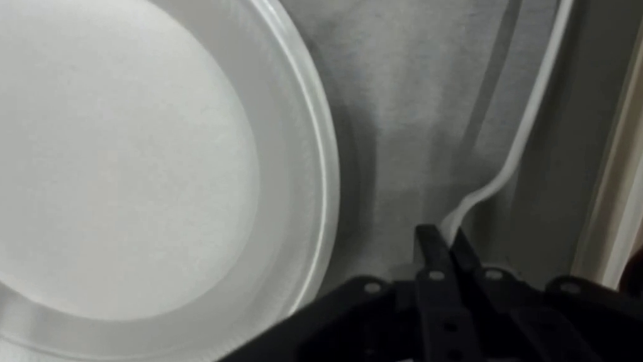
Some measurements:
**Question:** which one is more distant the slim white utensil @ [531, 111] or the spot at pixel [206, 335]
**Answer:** The spot at pixel [206, 335] is farther.

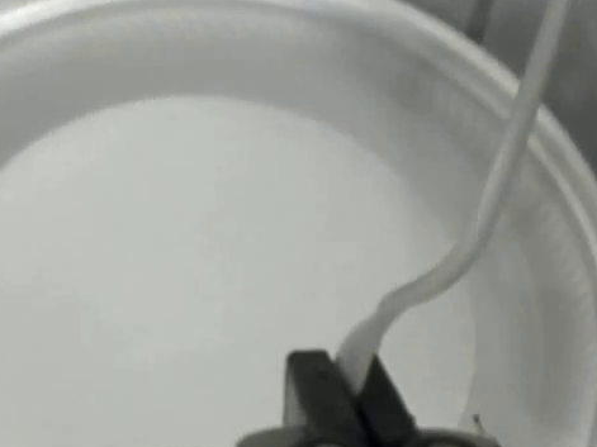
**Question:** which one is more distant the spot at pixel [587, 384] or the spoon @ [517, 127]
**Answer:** The spot at pixel [587, 384] is farther.

